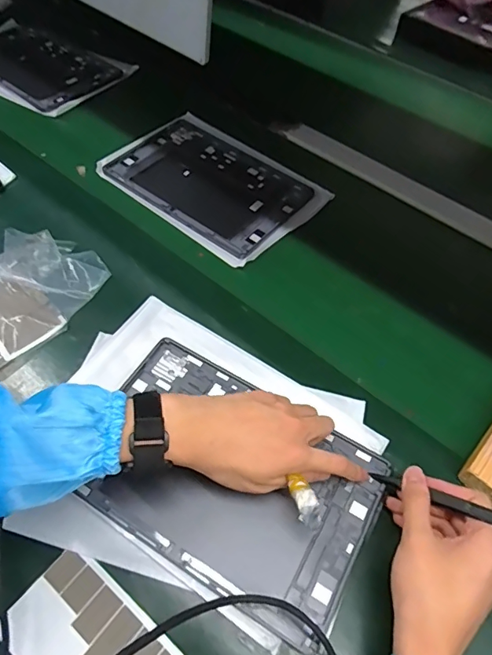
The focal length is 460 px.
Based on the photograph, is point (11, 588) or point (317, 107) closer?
point (11, 588)

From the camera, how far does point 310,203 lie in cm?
63.0

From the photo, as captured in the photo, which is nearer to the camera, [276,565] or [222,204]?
[276,565]

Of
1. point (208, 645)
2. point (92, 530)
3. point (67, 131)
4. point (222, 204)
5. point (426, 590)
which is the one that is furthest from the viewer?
point (67, 131)

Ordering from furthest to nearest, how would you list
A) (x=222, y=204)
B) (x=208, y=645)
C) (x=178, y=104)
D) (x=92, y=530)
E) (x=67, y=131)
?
(x=178, y=104)
(x=67, y=131)
(x=222, y=204)
(x=92, y=530)
(x=208, y=645)

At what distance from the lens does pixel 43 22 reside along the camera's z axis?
0.87 m

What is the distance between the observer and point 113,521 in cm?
38.4

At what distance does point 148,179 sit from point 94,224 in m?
0.12

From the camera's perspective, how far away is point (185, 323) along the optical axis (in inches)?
18.92

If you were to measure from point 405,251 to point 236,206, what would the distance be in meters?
0.24

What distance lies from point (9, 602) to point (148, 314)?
0.907 feet

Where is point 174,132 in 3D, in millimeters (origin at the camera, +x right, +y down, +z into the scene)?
(-108, -296, 693)

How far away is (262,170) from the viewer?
2.190 feet

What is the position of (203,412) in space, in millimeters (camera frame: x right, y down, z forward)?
(-33, 65, 350)

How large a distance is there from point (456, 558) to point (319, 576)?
0.356ft

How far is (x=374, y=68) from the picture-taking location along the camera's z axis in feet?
3.33

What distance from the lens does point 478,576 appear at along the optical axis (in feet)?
1.00

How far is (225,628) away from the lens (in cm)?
35.1

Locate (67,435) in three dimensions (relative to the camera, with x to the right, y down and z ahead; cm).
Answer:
(-12.0, 7.2, 30.7)

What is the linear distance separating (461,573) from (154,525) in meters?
0.23

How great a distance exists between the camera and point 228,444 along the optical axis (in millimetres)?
345

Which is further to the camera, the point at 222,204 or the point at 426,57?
the point at 426,57

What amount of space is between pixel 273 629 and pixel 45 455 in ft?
0.71
